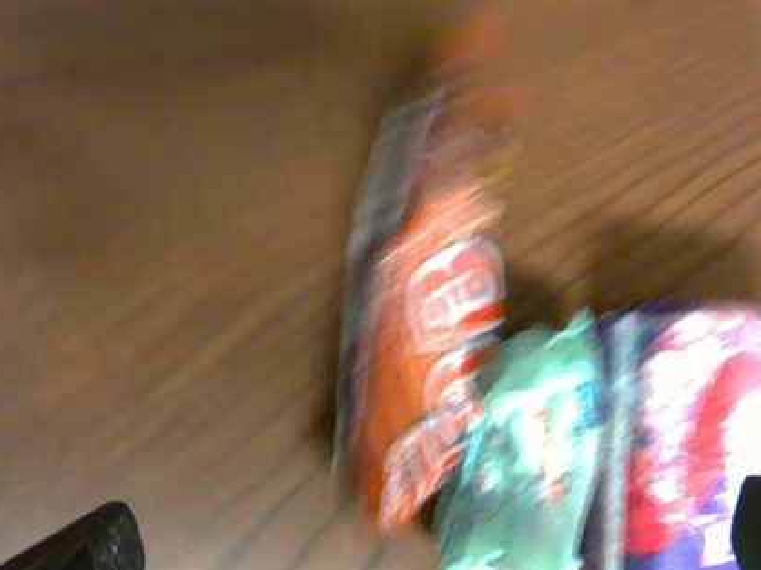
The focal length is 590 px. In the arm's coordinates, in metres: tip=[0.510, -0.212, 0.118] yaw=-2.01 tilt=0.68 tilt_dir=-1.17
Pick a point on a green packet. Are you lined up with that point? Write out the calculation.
Green packet: at (517, 494)
Where the gripper would land if lowered straight down: (250, 442)
Offset right in the image ≈ 0.088 m
Offset up in the image ≈ -0.020 m
Image right, in the arm's axes = (cos(yaw), sin(yaw)) = (cos(-2.01), sin(-2.01)) = (-0.425, -0.905)
Image up, in the arm's axes = (-sin(yaw), cos(yaw)) = (0.905, -0.425)
Move = offset right × image right + offset up × image up = 0.088 × (-0.425, -0.905) + (-0.020) × (0.905, -0.425) = (-0.055, -0.071) m
Target = tip + move = (0.510, -0.212) + (-0.055, -0.071) = (0.455, -0.283) m
Length of the move = √((-0.055)² + (-0.071)²) = 0.090 m
Lined up (within 0.02 m)? 0.090 ≥ 0.02, so no
